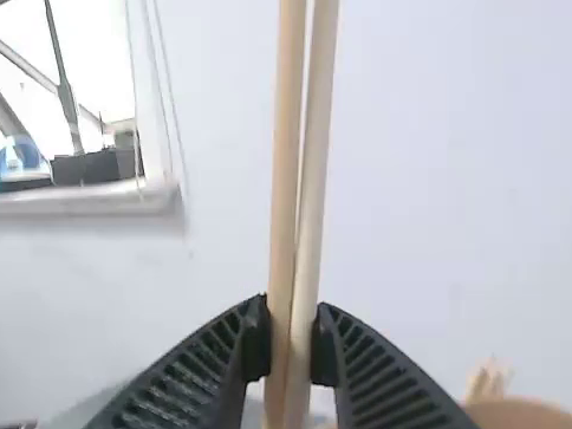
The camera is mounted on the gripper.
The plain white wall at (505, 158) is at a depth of 17 in.
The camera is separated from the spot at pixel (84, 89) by 35 in.
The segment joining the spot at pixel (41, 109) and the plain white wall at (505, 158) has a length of 34 in.
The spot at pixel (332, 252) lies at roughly 23 in from the camera.
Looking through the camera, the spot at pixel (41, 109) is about 40 in away.
